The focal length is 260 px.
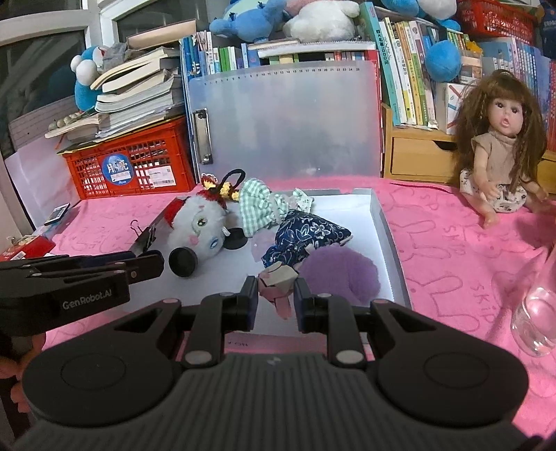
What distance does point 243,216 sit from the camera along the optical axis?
306 millimetres

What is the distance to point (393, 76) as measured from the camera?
38.7 cm

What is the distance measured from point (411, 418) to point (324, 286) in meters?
0.176

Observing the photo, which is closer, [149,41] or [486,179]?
[486,179]

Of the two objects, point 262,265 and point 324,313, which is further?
point 262,265

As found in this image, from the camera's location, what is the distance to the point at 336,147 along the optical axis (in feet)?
1.357

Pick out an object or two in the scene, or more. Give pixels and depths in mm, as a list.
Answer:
- black round cap (183, 263): 272 mm
- pink cloth (452, 249): 261 mm

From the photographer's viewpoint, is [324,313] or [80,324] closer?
[324,313]

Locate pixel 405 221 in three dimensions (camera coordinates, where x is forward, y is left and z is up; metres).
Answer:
(0.320, -0.176, 0.000)

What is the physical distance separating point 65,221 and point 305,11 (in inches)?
26.67

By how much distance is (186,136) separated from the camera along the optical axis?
18.14 inches

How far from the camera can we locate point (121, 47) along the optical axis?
0.369m

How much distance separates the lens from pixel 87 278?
0.113m

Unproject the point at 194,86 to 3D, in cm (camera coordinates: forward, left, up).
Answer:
(39.0, 14.0, 23.4)

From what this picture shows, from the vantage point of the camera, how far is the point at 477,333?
0.542 ft

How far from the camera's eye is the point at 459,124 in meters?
0.338

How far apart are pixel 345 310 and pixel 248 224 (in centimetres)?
23.1

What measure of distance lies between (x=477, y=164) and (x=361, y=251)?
244mm
